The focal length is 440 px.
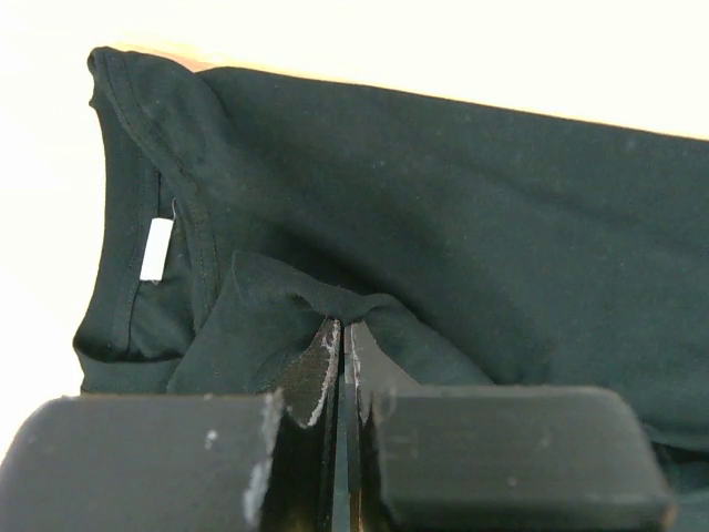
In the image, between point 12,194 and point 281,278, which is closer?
point 281,278

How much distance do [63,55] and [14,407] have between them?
0.200m

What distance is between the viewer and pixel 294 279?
0.614ft

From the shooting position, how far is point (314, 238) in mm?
205

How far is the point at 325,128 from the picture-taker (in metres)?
0.201

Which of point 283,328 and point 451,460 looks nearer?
point 451,460

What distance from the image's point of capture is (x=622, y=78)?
0.195 metres

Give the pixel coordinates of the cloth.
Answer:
(334, 311)

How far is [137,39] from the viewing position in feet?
0.686

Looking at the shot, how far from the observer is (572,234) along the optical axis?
0.208 metres

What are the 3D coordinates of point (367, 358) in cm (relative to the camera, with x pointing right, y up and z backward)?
(0.3, -2.1, -10.0)

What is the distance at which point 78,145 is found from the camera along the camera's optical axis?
22.1 cm

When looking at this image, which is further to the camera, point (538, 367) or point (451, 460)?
point (538, 367)

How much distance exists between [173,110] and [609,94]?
0.641 feet

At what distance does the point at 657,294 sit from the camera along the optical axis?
0.690ft

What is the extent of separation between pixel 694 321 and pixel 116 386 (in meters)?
0.297

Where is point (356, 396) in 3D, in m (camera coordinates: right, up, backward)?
(0.000, -0.023, -0.079)

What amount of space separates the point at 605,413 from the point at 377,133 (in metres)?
0.184
